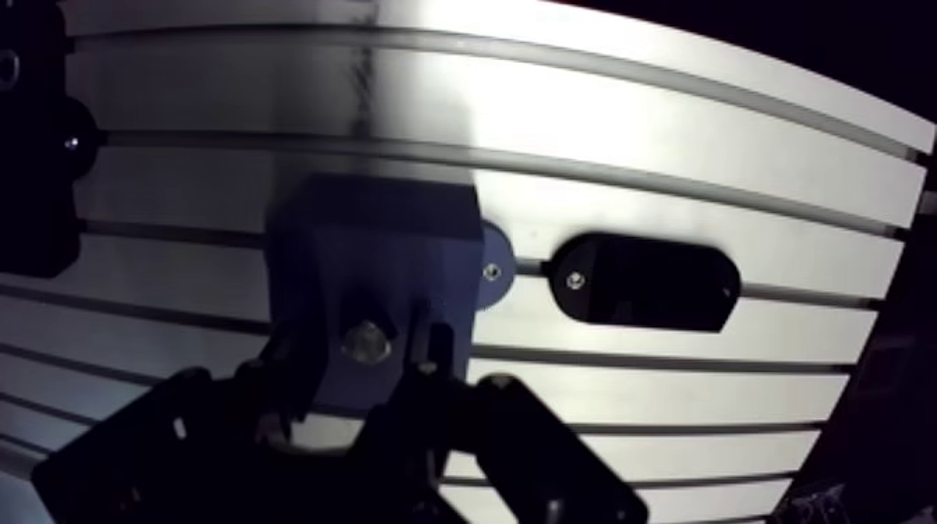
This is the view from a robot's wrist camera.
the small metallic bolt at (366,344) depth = 18.0cm
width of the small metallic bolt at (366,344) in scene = 1.5cm
